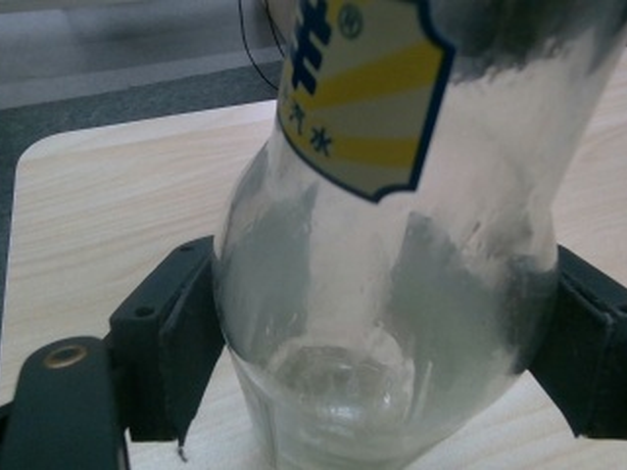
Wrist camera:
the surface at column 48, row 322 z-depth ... 185 millimetres
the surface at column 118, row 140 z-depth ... 255 millimetres
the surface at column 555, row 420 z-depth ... 176 millimetres
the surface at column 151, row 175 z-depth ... 240 millimetres
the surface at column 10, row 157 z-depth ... 1017 millimetres
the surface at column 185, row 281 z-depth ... 79 millimetres
